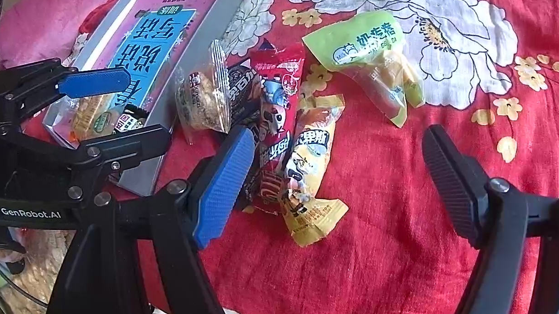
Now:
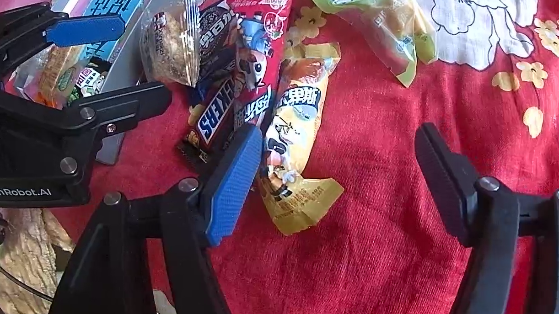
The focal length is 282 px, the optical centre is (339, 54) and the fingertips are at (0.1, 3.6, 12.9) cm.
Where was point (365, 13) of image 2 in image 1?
[362, 70]
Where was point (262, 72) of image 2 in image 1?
[282, 121]
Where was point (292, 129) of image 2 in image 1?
[307, 162]
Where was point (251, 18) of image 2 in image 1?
[272, 79]
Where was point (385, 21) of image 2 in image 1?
[379, 75]
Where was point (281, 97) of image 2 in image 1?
[297, 138]
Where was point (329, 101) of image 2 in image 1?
[336, 141]
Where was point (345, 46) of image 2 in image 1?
[348, 97]
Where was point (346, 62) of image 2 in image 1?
[349, 110]
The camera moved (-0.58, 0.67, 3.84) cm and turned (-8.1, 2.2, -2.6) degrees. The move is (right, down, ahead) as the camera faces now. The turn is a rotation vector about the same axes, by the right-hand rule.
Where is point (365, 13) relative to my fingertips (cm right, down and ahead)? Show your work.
In image 1: (362, 70)
Lens distortion: small
Without the rotation = (362, 70) rotated by (8.1, -2.2, 2.6) degrees = (351, 31)
Parallax in y = 31 - 13 = 18 px
Pixels from centre = 31 - 54 = -23 px
Depth = (focal length · move down - pixels from centre · move ahead) / parallax = (282 · 0.67 - (-23) · 3.84) / 18 = (188.94 - (-88.32)) / 18 = 277.26 / 18 = 15.4 cm
Right of the camera = (x - centre x) · depth / focal length = (365 - 339) · 15.4 / 282 = 1.4 cm
Down from the camera = (y - centre y) · depth / focal length = (13 - 54) · 15.4 / 282 = -2.2 cm
From the fingertips = (right, down, depth) - fingertips = (1.4, -2.2, 15.4) - (0.1, 3.6, 12.9) = (1.3, -5.8, 2.5) cm
Would closing now pinch that exact spot? no
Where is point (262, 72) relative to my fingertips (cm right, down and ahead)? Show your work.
In image 1: (282, 121)
Lens distortion: small
Without the rotation = (282, 121) rotated by (8.1, -2.2, 2.6) degrees = (270, 78)
Parallax in x = 270 - 262 = 8 px, too small to triangulate
Depth by eye ≈ 13.0 cm
Right of the camera ≈ -3.7 cm
Down from the camera ≈ 0.8 cm
From the fingertips = (right, down, depth) - fingertips = (-3.7, 0.8, 13.0) - (0.1, 3.6, 12.9) = (-3.8, -2.8, 0.1) cm
Would closing now pinch that exact spot? no
